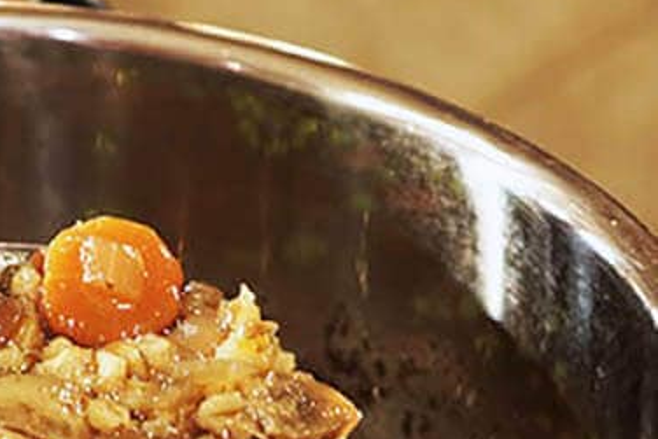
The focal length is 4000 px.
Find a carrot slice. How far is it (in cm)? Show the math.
Location: (109, 282)
Opposite edges: (42, 285), (181, 277)
Span in the image = √((181 − 42)² + (285 − 277)²) = 139 px
Actual span ≈ 2.5 cm
Depth = focal length × actual span / span in the image = 4000 × 2.5 / 139 = 71.9 cm
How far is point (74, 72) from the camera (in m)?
0.786
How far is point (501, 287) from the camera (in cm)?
73.6
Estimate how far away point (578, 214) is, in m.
0.701
